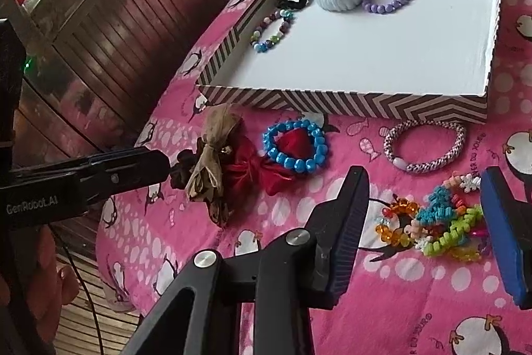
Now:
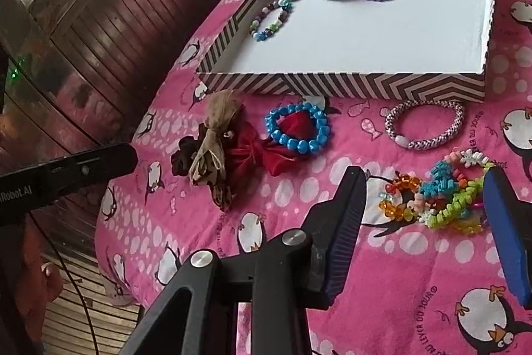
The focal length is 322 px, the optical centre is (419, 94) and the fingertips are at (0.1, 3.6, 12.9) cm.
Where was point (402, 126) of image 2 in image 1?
[400, 147]
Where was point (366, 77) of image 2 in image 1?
[364, 97]
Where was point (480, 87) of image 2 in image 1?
[482, 109]
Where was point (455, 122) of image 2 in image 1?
[455, 144]
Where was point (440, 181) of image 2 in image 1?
[438, 208]
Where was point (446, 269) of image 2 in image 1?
[442, 297]
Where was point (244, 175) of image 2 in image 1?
[241, 193]
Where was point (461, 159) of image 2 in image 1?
[461, 184]
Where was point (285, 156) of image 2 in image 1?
[281, 175]
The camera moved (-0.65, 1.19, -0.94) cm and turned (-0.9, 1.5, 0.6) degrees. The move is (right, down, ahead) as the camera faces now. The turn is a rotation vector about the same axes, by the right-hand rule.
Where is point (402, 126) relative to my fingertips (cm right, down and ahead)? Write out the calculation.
Same point in image 1: (400, 147)
Lens distortion: small
Corrected for the turn = (400, 147) rotated by (0.9, -1.5, -0.6) degrees = (392, 142)
Parallax in y = 142 - 126 = 16 px
Pixels from centre = 142 - 94 = 48 px
Depth = (focal length * move down - pixels from centre * move ahead) / parallax = (322 * 1.19 - 48 * (-0.94)) / 16 = (383.18 - (-45.12)) / 16 = 428.3 / 16 = 26.8 cm
Right of the camera = (x - centre x) * depth / focal length = (402 - 419) * 26.8 / 322 = -1.4 cm
Down from the camera = (y - centre y) * depth / focal length = (126 - 94) * 26.8 / 322 = 2.7 cm
From the fingertips = (right, down, depth) - fingertips = (-1.4, 2.7, 26.8) - (0.1, 3.6, 12.9) = (-1.5, -0.9, 13.9) cm
Would the fingertips close on that exact spot? no
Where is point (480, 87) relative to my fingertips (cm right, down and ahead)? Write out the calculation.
Same point in image 1: (482, 109)
Lens distortion: small
Corrected for the turn = (482, 109) rotated by (0.9, -1.5, -0.6) degrees = (473, 103)
Parallax in y = 103 - 87 = 16 px
Pixels from centre = 103 - 94 = 9 px
Depth = (focal length * move down - pixels from centre * move ahead) / parallax = (322 * 1.19 - 9 * (-0.94)) / 16 = (383.18 - (-8.46)) / 16 = 391.64 / 16 = 24.5 cm
Right of the camera = (x - centre x) * depth / focal length = (480 - 419) * 24.5 / 322 = 4.6 cm
Down from the camera = (y - centre y) * depth / focal length = (87 - 94) * 24.5 / 322 = -0.5 cm
From the fingertips = (right, down, depth) - fingertips = (4.6, -0.5, 24.5) - (0.1, 3.6, 12.9) = (4.5, -4.1, 11.6) cm
Would the fingertips close on that exact spot? no
